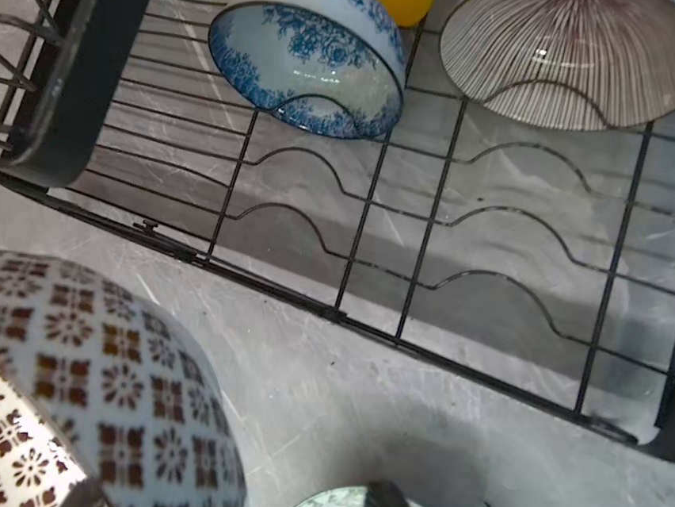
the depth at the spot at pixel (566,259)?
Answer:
Somewhere near 325 millimetres.
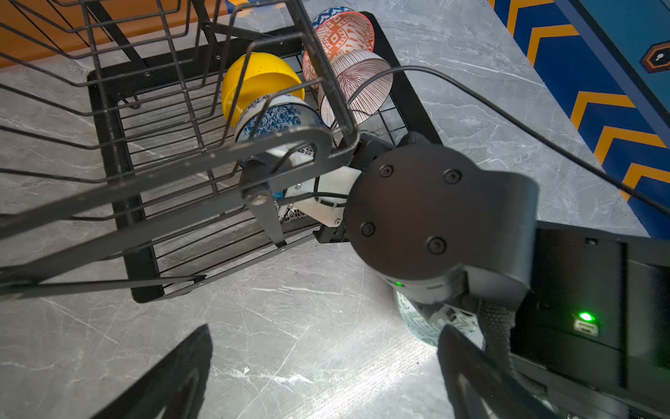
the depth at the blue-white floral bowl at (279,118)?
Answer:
Somewhere near 256 millimetres.
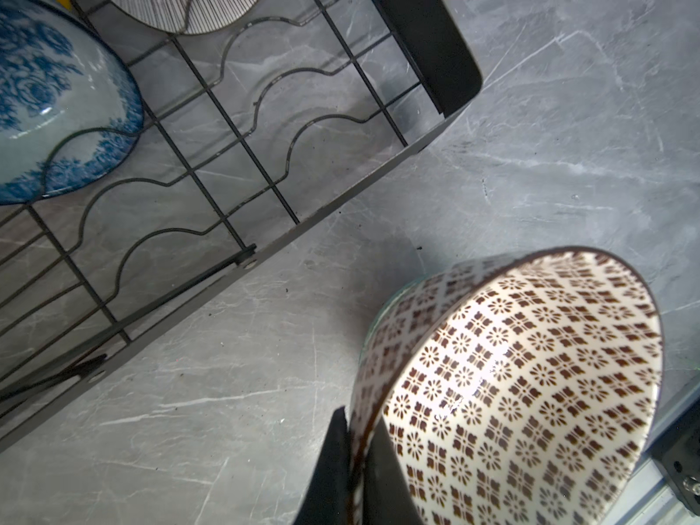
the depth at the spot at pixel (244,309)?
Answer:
Somewhere near 219 millimetres.
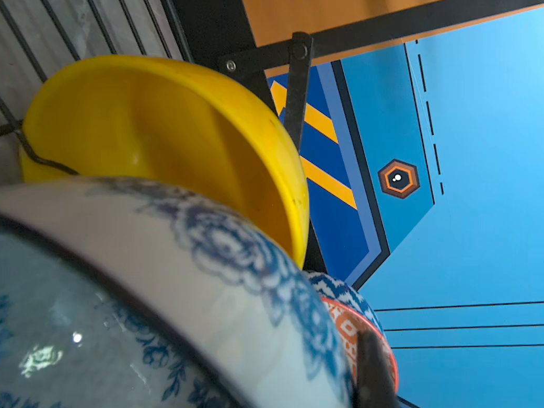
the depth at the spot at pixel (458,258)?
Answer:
Somewhere near 403 millimetres.
